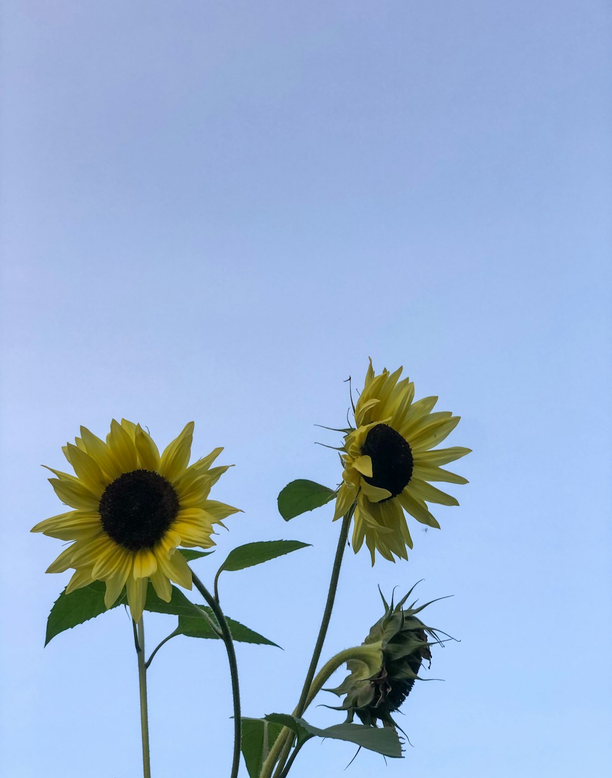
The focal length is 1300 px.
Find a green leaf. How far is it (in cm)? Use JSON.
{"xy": [344, 732], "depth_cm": 86.1}
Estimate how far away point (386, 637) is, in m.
0.94
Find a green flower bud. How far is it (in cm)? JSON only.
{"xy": [390, 667], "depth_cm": 92.4}
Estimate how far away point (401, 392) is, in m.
1.00
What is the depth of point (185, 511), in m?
0.88
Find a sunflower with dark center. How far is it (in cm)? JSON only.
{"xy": [394, 463], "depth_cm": 97.8}
